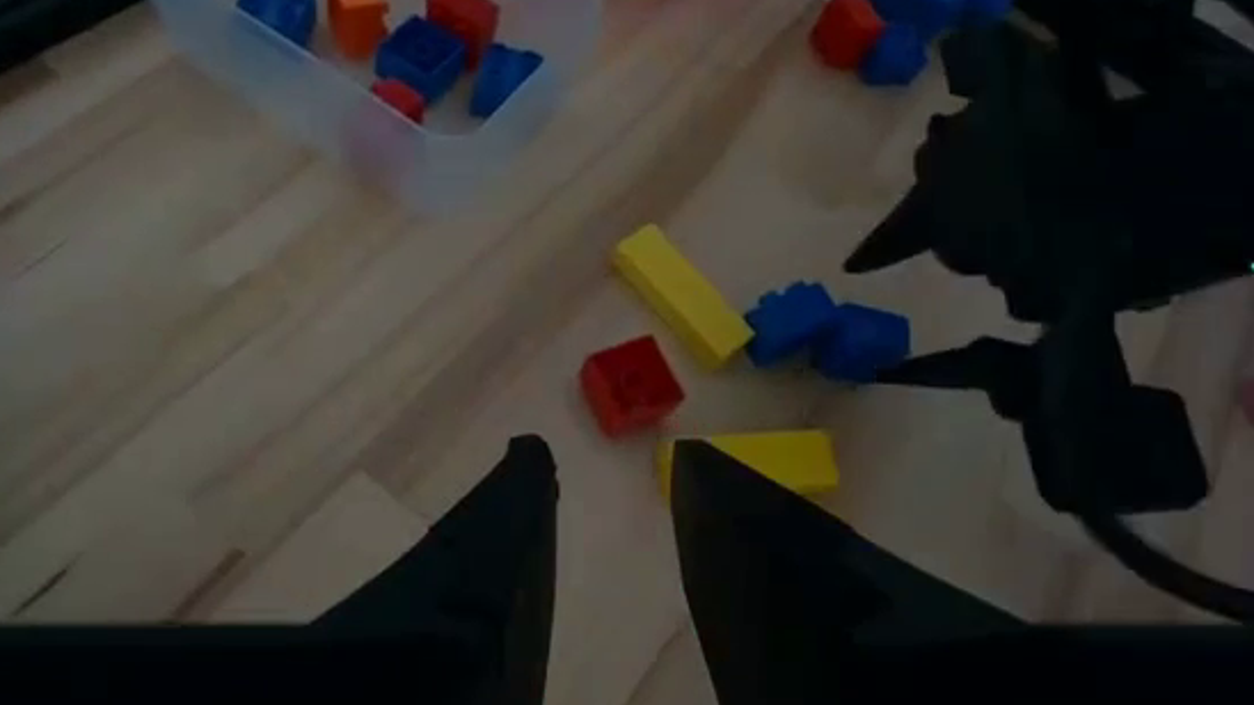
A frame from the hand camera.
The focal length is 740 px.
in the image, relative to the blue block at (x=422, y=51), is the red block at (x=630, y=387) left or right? right
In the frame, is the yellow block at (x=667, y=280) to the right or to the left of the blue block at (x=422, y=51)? right
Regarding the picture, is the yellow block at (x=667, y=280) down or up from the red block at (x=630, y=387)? up
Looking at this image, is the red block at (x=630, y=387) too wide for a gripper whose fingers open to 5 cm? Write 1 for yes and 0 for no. 0
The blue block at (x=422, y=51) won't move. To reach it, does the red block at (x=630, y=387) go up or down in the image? up
